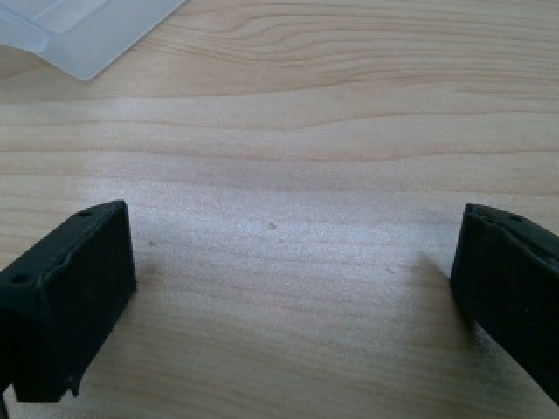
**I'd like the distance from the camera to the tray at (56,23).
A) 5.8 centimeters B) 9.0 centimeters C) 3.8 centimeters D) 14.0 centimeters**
D)

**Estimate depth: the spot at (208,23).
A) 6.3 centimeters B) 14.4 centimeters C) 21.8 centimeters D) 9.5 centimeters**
B)

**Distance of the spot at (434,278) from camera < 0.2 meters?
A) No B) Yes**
B)

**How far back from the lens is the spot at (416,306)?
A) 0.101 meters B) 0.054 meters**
A)

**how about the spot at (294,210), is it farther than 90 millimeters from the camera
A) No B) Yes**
B)

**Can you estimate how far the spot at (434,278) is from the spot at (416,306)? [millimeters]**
10 millimeters

